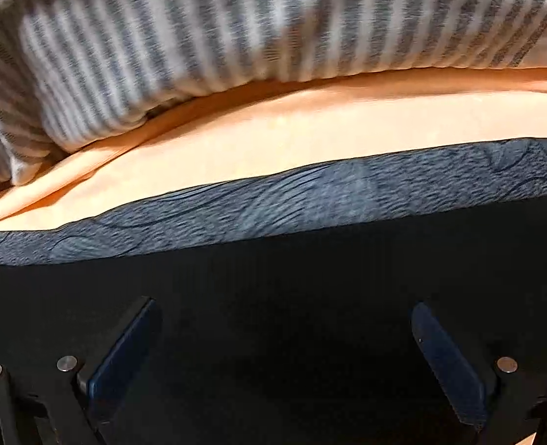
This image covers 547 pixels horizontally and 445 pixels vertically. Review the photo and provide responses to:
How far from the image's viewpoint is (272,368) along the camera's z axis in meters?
0.164

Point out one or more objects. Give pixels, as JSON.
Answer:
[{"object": "black pants", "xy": [282, 278]}, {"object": "peach sheet", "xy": [331, 121]}, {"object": "grey patterned waistband", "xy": [282, 200]}]

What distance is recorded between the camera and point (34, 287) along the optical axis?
0.692 feet

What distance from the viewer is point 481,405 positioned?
0.056 m

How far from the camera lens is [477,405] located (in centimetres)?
5.8
